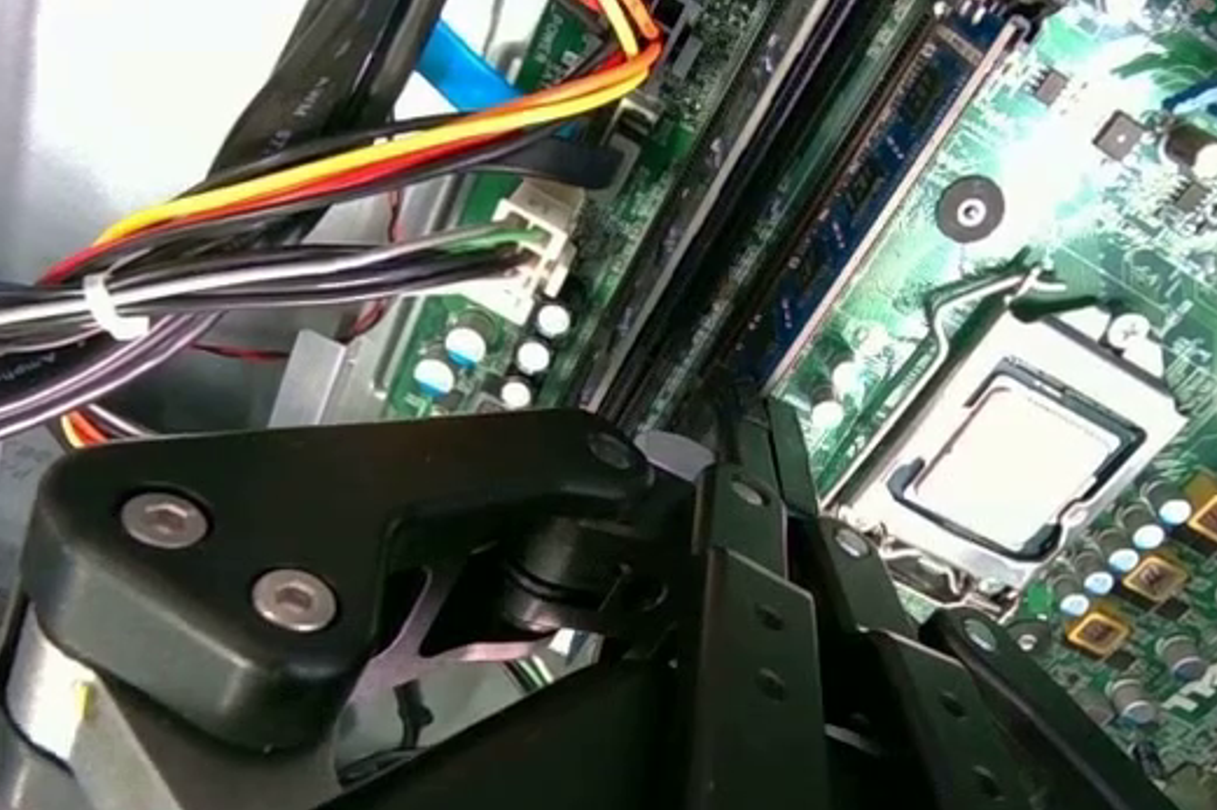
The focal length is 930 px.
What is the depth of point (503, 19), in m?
0.16
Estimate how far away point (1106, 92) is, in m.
0.15
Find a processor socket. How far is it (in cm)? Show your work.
Position in the image: (1033, 423)
Edge pixels: (928, 556), (1106, 334)
Size in the image = √((1106 - 928)² + (556 - 334)²) = 285 px
True size ≈ 5.7 cm
Depth = focal length × true size / size in the image = 930 × 5.7 / 285 = 18.6 cm
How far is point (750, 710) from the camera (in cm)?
8.2
